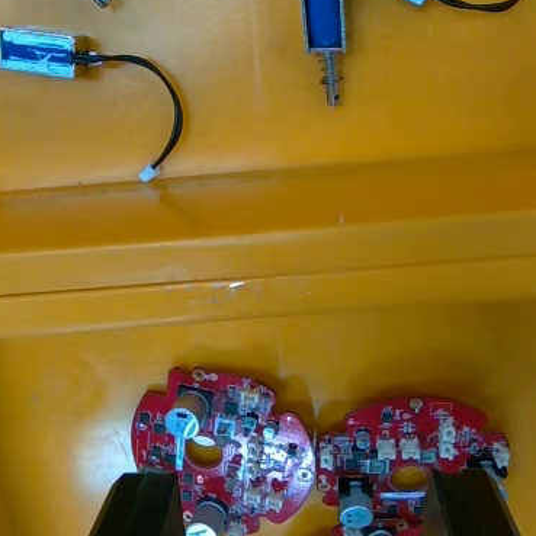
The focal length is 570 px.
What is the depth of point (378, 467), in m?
0.27
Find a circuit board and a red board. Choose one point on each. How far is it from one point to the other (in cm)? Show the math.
Circuit board: pixel (268, 464), depth ≈ 27.2 cm
Red board: pixel (379, 442), depth ≈ 26.5 cm
Gap across the image ≈ 5.4 cm
Depth gap = 27.2 - 26.5 = 0.7 cm
Straight-line distance = √(gap across the image² + depth gap²) = √(5.4² + 0.7²) = 5.4 cm
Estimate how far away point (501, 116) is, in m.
0.23
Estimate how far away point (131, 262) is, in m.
0.18
